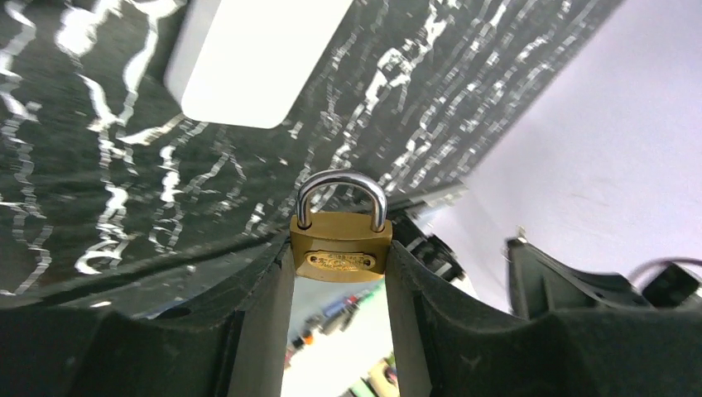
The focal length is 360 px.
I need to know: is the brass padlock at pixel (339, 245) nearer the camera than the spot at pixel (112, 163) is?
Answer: Yep.
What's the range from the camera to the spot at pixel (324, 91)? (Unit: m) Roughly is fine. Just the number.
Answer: 0.28
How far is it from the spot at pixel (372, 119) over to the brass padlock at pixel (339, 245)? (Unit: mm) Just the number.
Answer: 247
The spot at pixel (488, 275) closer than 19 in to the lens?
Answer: Nope.
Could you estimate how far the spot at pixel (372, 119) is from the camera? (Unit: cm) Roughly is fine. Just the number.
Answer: 35
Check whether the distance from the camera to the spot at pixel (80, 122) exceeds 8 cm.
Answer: Yep.
